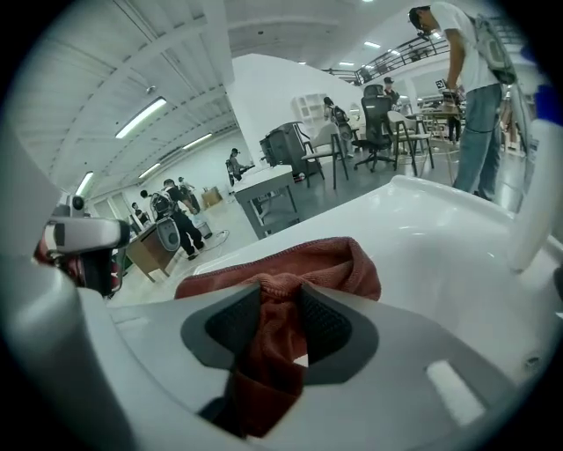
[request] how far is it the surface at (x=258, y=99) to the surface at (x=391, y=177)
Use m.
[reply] 3.169
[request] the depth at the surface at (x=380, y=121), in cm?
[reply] 121.9
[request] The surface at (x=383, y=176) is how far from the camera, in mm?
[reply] 1357
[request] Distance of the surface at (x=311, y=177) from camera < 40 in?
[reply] no
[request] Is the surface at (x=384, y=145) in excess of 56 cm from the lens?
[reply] yes
